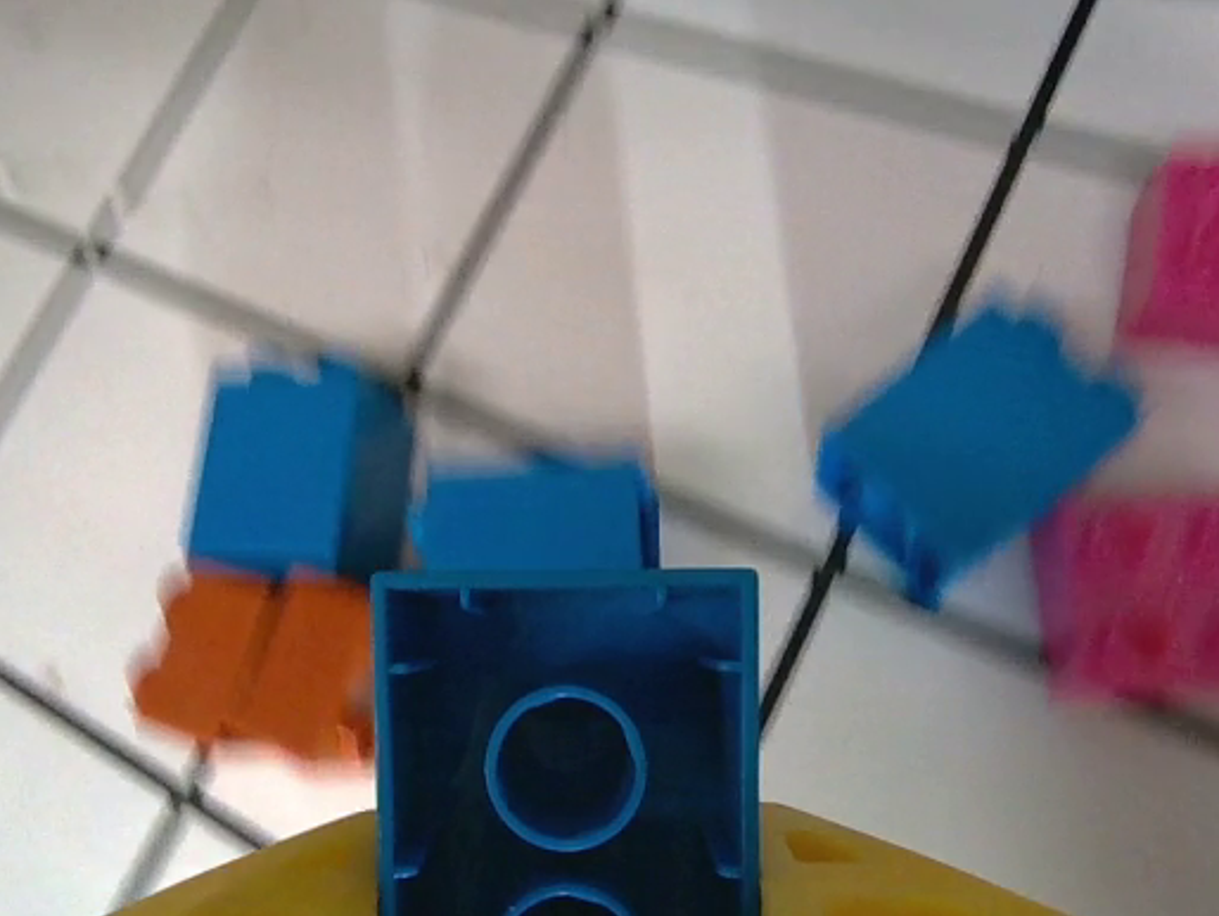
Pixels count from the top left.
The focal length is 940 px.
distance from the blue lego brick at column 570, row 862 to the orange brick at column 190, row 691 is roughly 4.6 inches
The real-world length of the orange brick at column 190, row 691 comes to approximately 1.2 inches.
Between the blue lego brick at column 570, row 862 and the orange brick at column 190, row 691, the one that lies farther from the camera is the orange brick.
